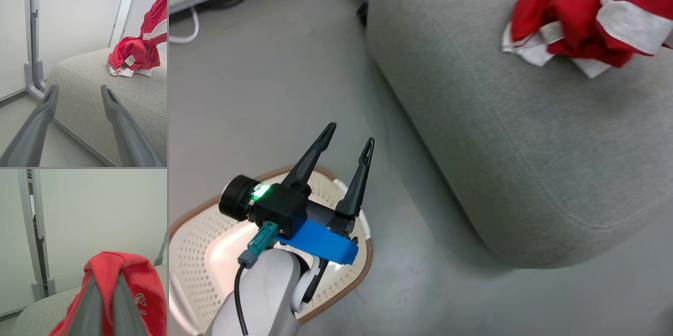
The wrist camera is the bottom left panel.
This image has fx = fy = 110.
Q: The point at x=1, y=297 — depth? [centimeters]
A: Around 66.9 cm.
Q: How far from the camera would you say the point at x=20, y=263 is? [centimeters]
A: Its depth is about 62.9 cm.
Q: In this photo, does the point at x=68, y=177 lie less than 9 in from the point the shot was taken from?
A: No.
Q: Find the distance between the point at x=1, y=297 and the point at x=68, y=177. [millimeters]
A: I'd say 686 mm.
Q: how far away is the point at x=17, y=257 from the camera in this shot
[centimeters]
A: About 61.1 cm from the camera.
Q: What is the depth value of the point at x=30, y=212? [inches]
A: 21.7 in.
